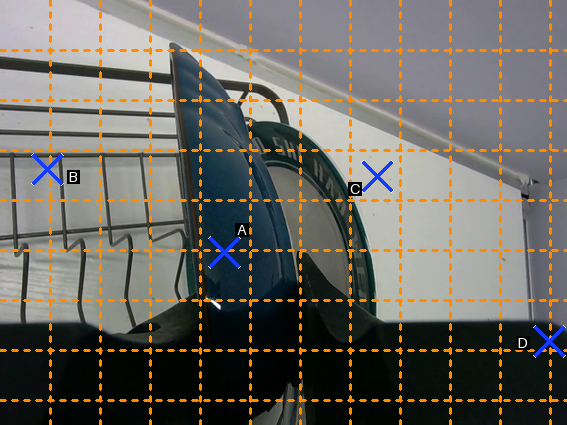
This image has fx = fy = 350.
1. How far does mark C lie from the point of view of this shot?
Maybe 441 mm.
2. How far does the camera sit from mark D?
Its depth is about 33 mm.
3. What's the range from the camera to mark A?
Somewhere near 100 mm.
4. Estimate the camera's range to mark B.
Estimated at 281 mm.
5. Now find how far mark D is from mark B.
They're about 334 mm apart.
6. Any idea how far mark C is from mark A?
371 mm or so.
